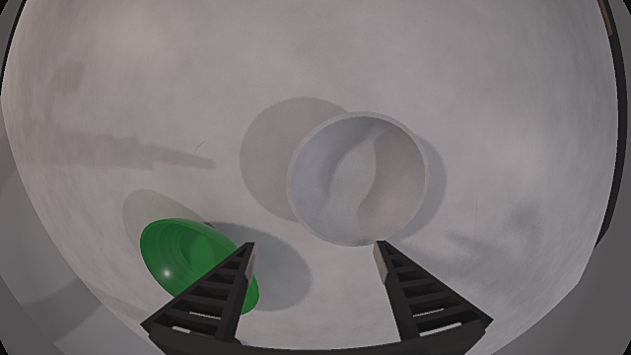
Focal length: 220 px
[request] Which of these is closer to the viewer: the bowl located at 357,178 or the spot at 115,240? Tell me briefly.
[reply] Looks like the bowl located at 357,178.
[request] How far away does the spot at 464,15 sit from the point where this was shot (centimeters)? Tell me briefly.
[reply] Maybe 11.0 centimeters.
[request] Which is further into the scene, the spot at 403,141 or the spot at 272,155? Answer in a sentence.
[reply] It would be the spot at 272,155.
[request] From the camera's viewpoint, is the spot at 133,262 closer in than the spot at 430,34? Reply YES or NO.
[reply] NO
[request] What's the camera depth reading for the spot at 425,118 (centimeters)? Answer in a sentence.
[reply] The spot at 425,118 sits about 14.3 centimeters away.
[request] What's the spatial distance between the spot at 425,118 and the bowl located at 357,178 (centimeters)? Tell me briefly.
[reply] About 6.8 centimeters, straight-line.
